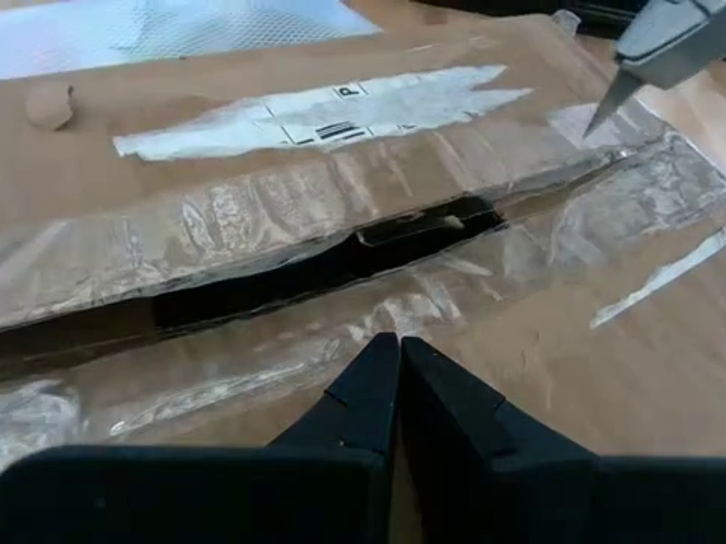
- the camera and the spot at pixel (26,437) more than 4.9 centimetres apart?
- yes
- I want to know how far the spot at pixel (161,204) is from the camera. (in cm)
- 11.8 centimetres
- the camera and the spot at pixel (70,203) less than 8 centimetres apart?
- no
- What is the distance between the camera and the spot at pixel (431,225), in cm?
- 13.7 centimetres
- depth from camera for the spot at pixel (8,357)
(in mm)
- 103 millimetres
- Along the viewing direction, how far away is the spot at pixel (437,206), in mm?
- 135 millimetres
